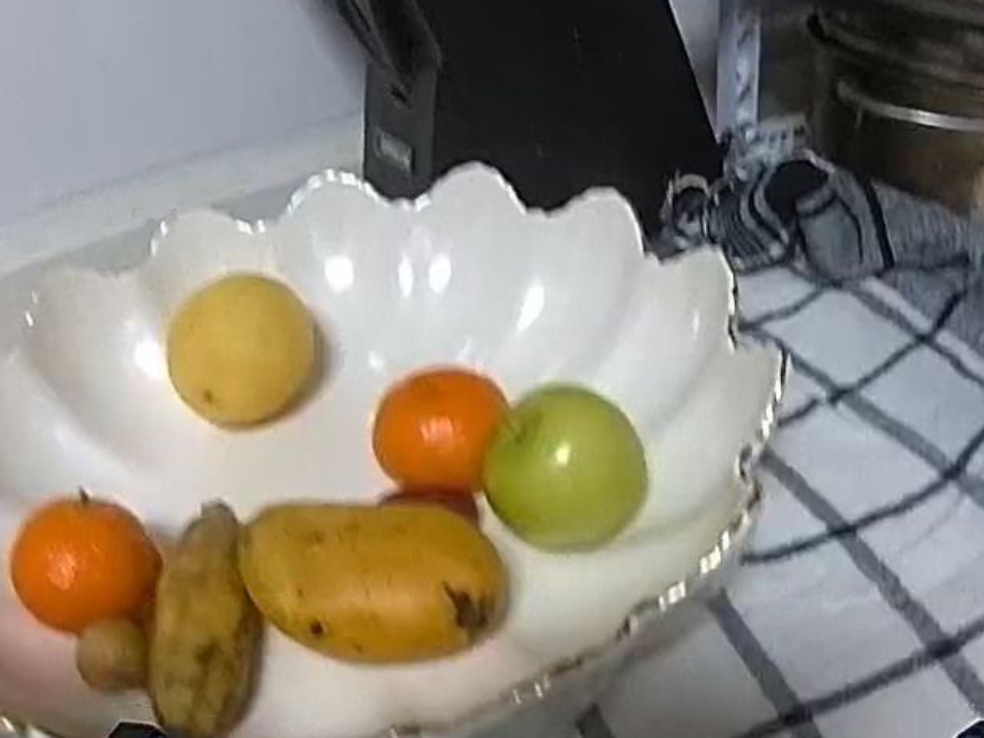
Input: If the yellow fruit @ (245, 345) were pushed a little toward the left edge of the frame, would it get farther from the centre?
Output: yes
Input: Sorting detections by x ascending, would the yellow fruit @ (245, 345) come after or before an object sitting exactly at the image centre?
Output: before
